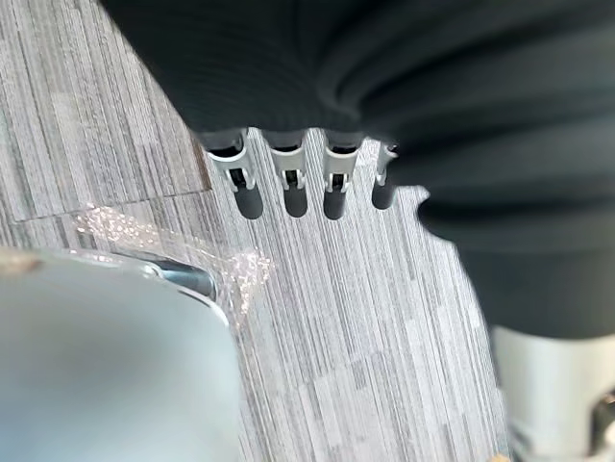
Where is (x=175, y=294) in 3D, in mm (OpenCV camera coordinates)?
(-68, 26, 141)

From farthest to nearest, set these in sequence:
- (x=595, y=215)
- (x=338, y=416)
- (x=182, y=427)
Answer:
(x=338, y=416) → (x=182, y=427) → (x=595, y=215)

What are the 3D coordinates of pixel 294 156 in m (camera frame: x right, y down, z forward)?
(-0.010, -0.041, 0.142)

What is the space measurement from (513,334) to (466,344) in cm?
75.1

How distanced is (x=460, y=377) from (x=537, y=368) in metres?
0.771

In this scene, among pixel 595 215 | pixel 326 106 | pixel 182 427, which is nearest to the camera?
pixel 595 215

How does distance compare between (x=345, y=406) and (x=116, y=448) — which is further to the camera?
(x=345, y=406)

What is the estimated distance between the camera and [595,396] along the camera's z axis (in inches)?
2.47

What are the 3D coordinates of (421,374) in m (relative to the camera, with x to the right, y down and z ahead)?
(0.244, 0.310, 0.672)

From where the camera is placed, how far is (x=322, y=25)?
52 millimetres

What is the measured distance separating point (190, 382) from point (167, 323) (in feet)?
0.085

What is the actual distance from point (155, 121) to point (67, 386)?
0.492 m

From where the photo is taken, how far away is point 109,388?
0.307ft

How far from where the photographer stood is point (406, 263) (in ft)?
2.119

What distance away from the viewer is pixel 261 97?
74 millimetres

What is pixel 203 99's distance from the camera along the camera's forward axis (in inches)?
3.06

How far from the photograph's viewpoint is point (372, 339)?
62.7cm

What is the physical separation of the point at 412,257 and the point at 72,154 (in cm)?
64.4

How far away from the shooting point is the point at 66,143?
439 millimetres

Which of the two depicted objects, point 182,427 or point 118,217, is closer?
point 182,427

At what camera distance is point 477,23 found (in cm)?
4.3

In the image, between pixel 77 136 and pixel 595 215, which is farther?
pixel 77 136

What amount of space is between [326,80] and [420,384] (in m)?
0.750
